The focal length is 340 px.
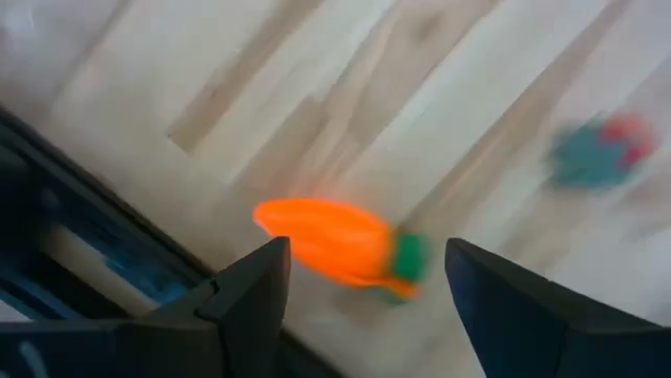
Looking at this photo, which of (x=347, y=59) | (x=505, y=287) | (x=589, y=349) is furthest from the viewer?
(x=347, y=59)

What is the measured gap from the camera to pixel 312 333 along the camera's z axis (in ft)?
0.588

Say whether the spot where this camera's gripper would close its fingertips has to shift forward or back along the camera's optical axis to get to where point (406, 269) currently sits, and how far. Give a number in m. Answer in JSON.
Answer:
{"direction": "forward", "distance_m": 0.049}

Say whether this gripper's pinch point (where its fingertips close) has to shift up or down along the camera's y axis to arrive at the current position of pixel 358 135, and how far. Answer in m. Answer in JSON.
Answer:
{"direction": "up", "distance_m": 0.044}

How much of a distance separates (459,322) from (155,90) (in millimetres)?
189

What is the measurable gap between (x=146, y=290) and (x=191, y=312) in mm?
118

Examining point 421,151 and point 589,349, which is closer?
point 589,349

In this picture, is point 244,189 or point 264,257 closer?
point 264,257

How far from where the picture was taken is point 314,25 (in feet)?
0.465

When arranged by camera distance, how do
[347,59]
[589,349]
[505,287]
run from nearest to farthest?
[589,349] < [505,287] < [347,59]

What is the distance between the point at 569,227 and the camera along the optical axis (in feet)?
0.568

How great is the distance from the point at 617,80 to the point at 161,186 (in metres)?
0.214

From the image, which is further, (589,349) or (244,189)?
(244,189)

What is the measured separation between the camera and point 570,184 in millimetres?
167

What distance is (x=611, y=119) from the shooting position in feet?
0.523

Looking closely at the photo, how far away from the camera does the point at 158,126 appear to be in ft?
0.484

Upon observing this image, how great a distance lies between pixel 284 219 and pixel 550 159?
13.0cm

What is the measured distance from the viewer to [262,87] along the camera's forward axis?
0.147 m

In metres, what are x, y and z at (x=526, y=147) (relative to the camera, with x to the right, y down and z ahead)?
(0.090, -0.021, 0.161)

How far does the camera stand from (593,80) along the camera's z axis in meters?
0.154

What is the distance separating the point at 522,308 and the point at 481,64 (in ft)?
0.385

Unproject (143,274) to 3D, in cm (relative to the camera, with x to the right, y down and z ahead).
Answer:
(-8.9, 3.8, 15.4)

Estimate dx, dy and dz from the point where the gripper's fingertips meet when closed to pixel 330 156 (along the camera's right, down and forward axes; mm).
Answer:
(-14, -35, 48)

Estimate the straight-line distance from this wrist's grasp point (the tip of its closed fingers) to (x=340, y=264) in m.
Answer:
0.040

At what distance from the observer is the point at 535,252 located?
6.96 inches

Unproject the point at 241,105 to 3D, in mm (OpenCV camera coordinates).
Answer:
(-42, -37, 148)

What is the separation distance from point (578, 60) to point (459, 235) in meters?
0.096
